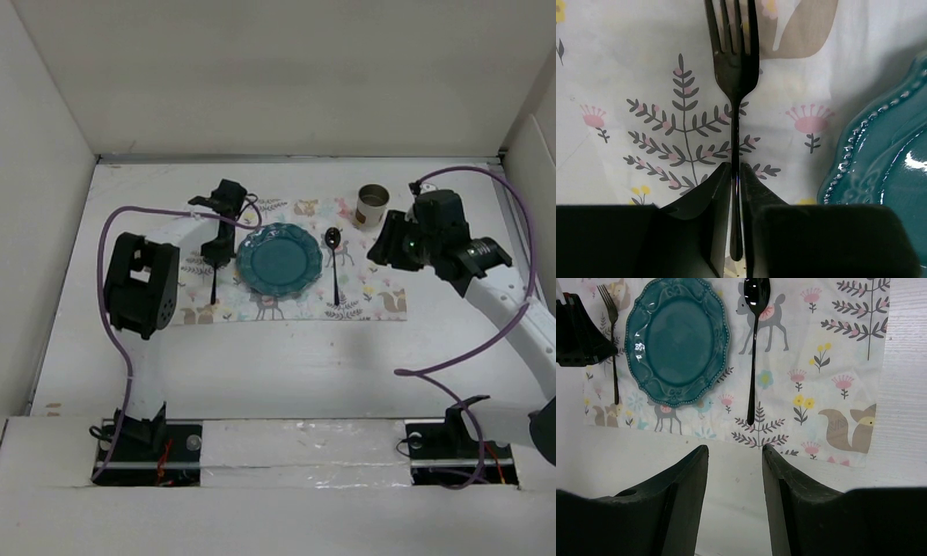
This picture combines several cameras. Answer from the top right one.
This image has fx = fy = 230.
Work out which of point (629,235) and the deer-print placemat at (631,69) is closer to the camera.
point (629,235)
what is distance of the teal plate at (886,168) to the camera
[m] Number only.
0.121
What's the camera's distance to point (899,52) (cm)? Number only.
9.9
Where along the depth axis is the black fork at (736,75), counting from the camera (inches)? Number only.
4.5
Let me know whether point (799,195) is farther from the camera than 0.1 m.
yep
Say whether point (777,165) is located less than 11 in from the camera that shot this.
yep
